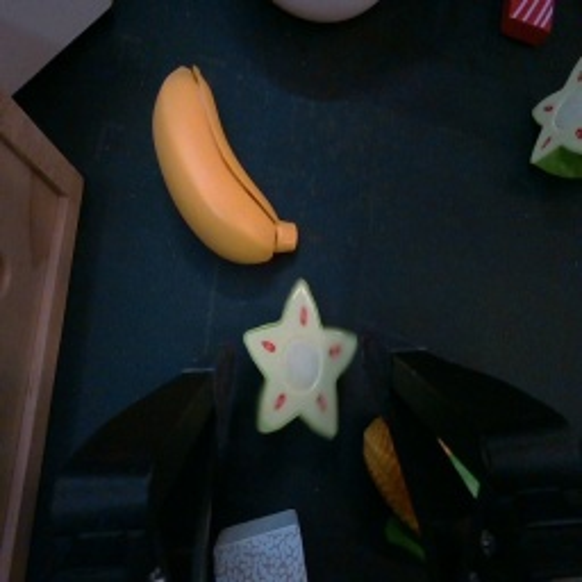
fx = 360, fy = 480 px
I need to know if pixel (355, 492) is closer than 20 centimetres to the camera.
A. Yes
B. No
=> A.
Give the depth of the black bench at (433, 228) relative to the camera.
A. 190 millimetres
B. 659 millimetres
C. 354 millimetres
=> A.
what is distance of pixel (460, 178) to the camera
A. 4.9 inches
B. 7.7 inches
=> B.
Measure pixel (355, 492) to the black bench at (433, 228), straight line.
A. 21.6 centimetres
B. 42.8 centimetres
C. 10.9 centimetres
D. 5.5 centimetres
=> C.
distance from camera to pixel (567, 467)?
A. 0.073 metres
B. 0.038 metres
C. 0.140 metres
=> A.
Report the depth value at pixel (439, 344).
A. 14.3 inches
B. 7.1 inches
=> B.
